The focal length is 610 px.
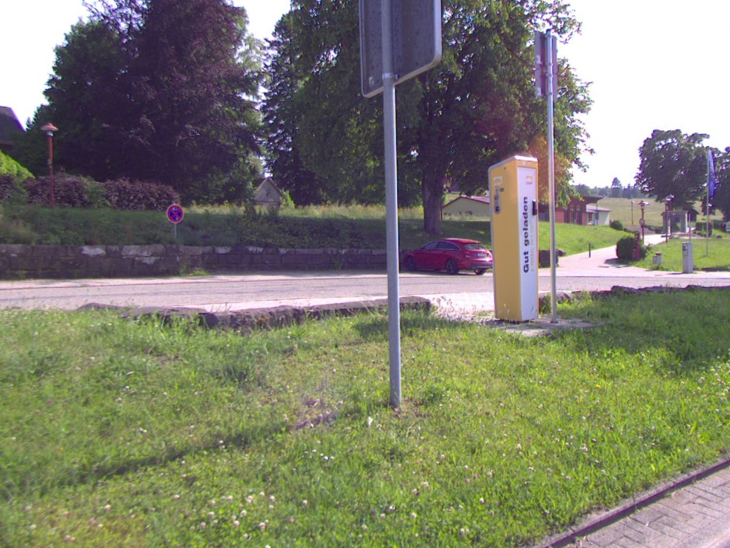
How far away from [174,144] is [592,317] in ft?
148

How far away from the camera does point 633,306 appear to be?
8.29 m

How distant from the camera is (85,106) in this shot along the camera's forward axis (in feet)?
163

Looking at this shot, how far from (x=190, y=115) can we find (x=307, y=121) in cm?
2171

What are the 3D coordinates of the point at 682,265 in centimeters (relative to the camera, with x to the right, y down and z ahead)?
(1906, -54, 3609)

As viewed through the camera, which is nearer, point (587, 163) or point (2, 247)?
point (2, 247)

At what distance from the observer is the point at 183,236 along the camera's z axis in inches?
912

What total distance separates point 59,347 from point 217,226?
72.5 ft

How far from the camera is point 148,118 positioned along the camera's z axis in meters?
49.7

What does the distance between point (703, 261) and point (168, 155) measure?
133 feet

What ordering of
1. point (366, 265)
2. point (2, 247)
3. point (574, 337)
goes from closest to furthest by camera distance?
1. point (574, 337)
2. point (2, 247)
3. point (366, 265)

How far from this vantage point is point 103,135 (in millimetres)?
50288

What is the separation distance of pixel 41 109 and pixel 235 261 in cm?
4213

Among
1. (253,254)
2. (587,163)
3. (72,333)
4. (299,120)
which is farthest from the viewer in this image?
(587,163)

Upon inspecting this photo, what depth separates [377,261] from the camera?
27661 mm

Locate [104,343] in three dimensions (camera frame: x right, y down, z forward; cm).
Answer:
(-201, 51, 479)

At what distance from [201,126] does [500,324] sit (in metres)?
52.6

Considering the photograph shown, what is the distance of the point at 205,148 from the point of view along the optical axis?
164 feet

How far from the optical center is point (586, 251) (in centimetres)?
4246

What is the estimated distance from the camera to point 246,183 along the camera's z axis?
62.5 metres

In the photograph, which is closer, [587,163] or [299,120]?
[299,120]

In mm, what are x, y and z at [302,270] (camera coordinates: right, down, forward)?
(-2575, -179, 25217)

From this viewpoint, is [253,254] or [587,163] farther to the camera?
[587,163]
